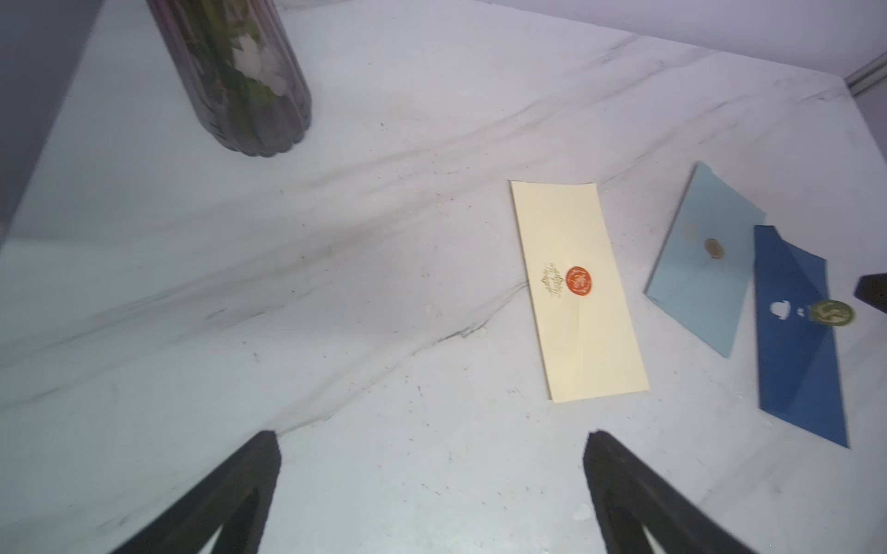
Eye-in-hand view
Which way does the vase slide in the picture if it's pulled away from the cream envelope, right or left? Left
If this photo were mirrored horizontally, which would appear on the right, the vase or the red seal? The vase
